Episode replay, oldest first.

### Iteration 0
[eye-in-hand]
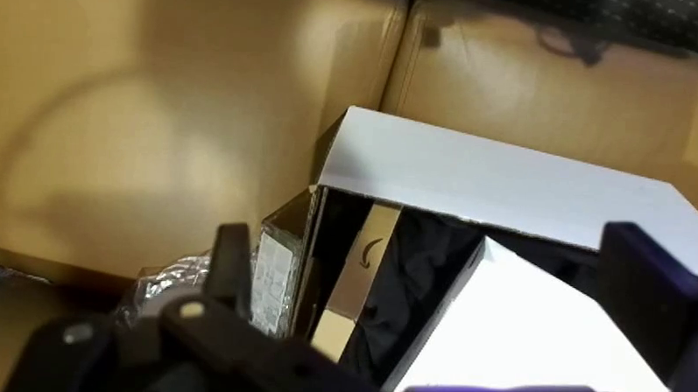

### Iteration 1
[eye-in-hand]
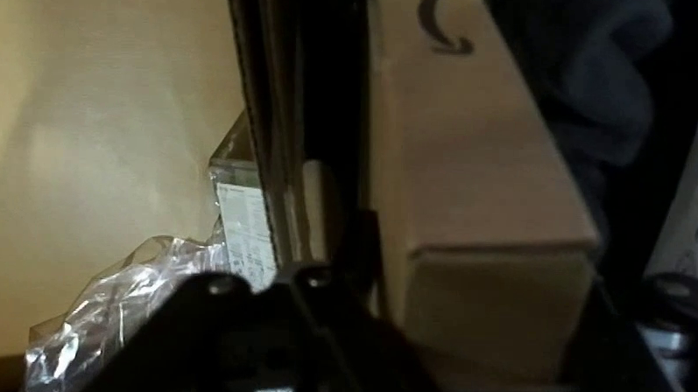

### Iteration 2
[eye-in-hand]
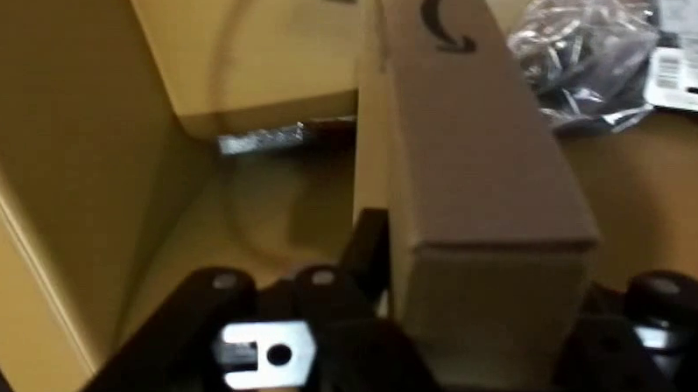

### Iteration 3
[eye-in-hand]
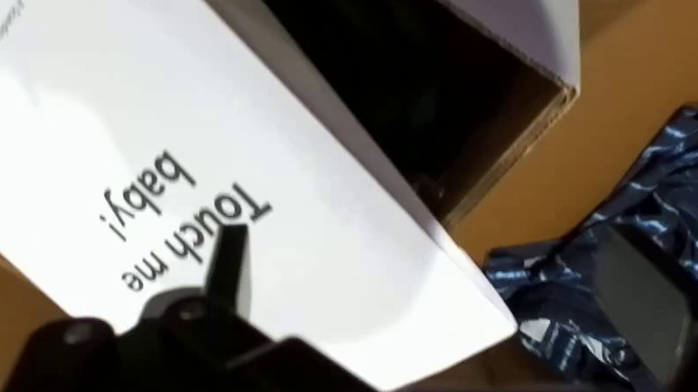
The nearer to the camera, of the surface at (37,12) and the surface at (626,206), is the surface at (37,12).
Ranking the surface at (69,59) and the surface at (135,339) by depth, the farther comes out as the surface at (69,59).
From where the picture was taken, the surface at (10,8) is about 11.3 inches away.
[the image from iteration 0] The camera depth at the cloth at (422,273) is 24.6 inches.
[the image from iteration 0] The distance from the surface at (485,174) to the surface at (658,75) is 13.5 inches.
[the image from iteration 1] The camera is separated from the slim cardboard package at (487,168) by 4.4 inches.
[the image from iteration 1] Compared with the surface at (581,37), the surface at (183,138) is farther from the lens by 7.0 inches.
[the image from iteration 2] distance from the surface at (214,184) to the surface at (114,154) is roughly 5.1 inches
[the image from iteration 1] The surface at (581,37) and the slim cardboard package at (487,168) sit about 5.2 inches from each other.
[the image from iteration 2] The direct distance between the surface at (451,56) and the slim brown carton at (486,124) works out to 1.0 inches.
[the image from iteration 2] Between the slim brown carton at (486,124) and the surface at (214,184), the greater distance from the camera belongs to the surface at (214,184).
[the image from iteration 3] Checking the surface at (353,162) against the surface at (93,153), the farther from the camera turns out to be the surface at (93,153).
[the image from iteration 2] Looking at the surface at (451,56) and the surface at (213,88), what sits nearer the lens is the surface at (451,56).
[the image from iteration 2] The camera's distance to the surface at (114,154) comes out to 23.0 inches.
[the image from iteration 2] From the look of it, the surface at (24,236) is 18.6 inches from the camera.
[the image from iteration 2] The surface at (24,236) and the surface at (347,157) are 12.4 inches apart.
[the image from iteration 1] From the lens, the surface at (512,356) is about 4.3 inches away.
